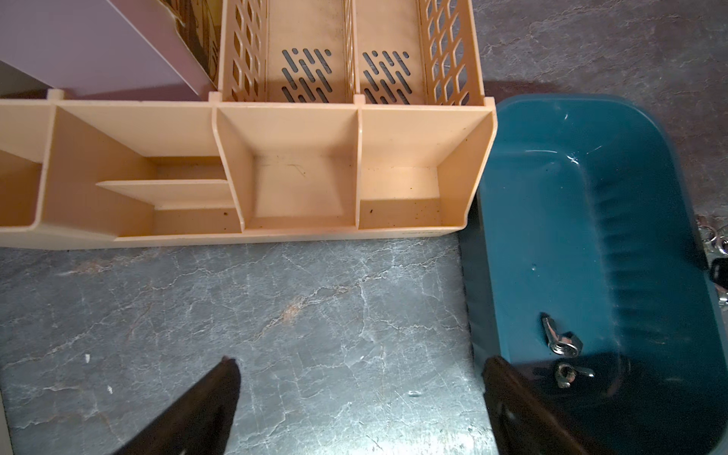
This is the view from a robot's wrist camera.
Relative to my fingers, the beige slotted file organiser at [347, 149] is on my left.
Looking down the gripper's axis, the fingertips are behind the beige slotted file organiser at [347, 149] by 13 cm.
